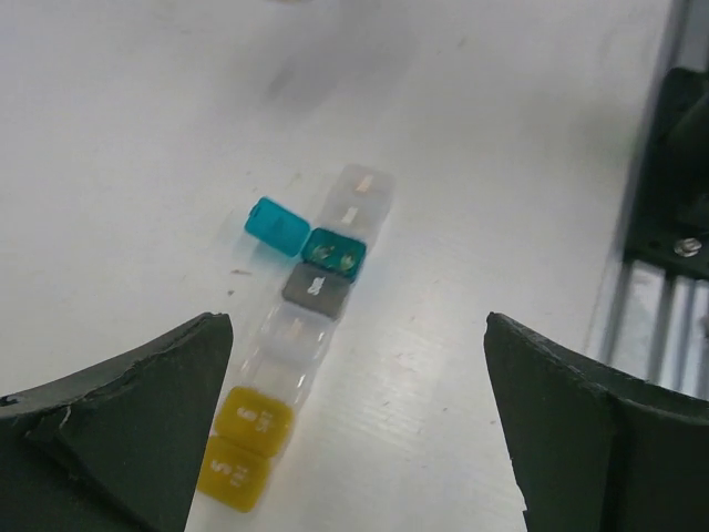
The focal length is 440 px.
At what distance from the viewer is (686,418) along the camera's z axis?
0.06 metres

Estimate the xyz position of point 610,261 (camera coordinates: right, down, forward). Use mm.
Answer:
(183, -7, 308)

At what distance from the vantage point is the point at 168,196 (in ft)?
1.10

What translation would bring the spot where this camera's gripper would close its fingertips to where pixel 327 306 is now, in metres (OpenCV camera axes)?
(-0.017, 0.004, 0.124)

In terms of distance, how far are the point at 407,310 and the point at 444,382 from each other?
5.3 centimetres

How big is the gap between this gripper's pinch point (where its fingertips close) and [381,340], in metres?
0.14

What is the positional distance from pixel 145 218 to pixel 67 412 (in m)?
0.29

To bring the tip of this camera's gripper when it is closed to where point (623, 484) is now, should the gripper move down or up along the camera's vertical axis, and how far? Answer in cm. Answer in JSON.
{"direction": "down", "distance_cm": 1.7}

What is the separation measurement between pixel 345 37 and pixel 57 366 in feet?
1.18

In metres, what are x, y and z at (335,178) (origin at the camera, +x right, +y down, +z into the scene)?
(-0.016, -0.072, 0.340)

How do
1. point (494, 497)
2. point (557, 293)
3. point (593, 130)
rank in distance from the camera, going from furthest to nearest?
point (593, 130) > point (557, 293) > point (494, 497)

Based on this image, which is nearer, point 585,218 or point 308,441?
point 308,441

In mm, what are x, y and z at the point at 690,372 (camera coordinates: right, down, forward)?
(218, 66, 278)

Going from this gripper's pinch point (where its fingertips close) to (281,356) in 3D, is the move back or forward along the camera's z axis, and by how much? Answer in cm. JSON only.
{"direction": "forward", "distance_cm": 11.3}

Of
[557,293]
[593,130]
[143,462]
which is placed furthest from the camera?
[593,130]

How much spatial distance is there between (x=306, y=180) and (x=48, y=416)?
29.1 centimetres

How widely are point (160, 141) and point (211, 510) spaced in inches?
11.04

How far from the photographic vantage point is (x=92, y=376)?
89mm

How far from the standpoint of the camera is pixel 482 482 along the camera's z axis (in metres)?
0.25

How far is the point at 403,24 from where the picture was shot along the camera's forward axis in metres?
0.41

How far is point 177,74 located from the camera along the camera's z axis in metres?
0.39

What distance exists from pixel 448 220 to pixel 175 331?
24.1 cm

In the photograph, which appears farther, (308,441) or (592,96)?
(592,96)

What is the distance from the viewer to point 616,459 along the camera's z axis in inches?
2.82

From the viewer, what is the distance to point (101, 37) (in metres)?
0.41

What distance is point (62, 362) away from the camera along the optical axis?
28.4cm

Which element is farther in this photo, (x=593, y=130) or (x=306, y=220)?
(x=593, y=130)
